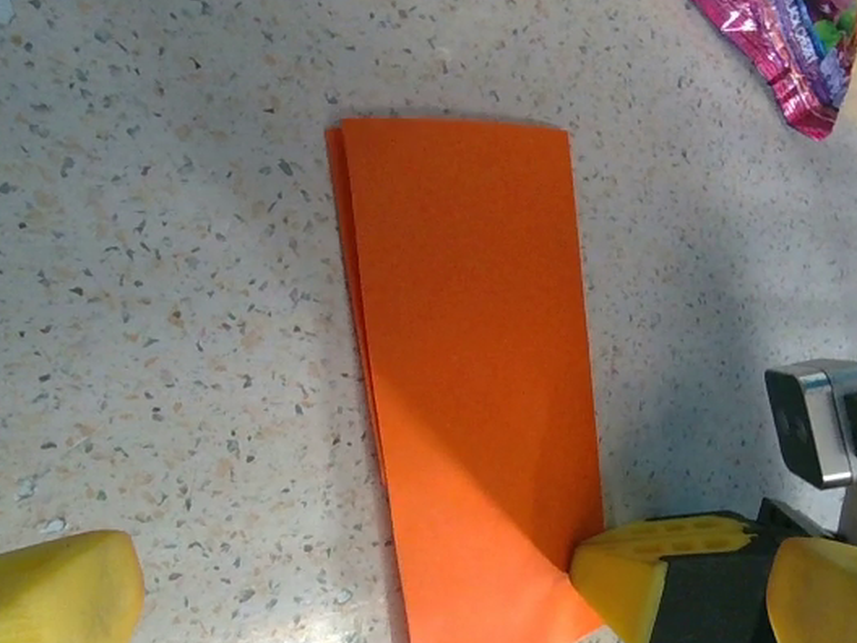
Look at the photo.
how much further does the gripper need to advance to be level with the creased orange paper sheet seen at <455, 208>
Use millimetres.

140

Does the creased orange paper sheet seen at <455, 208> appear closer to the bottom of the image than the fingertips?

no

